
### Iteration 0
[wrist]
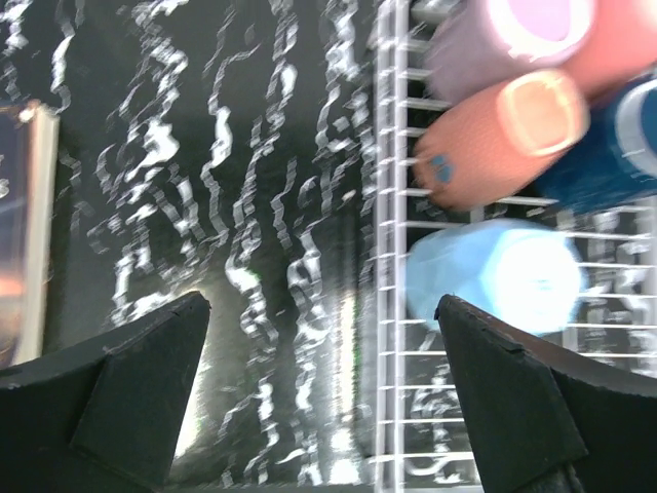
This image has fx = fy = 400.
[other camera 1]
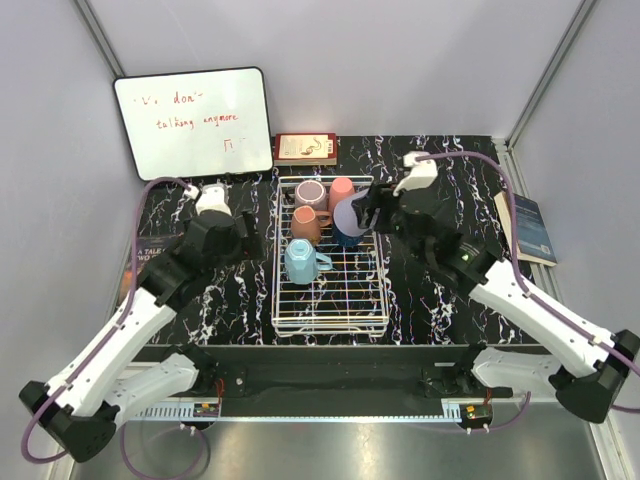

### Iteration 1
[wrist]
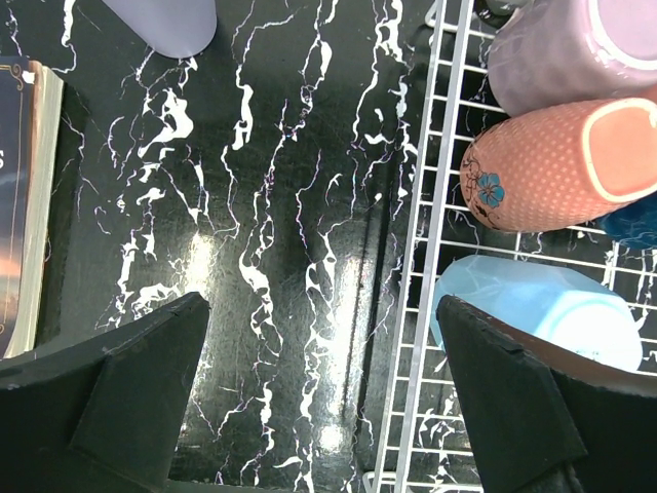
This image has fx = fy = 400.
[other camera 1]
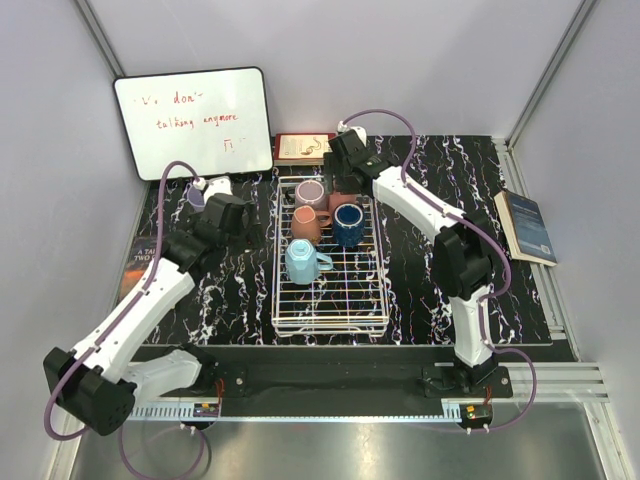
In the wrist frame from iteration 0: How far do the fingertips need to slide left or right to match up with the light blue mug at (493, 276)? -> Right 9.2 cm
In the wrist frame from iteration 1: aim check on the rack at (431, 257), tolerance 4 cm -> No
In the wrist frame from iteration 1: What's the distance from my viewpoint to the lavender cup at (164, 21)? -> 24.8 cm
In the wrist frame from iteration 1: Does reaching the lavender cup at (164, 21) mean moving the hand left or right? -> Left
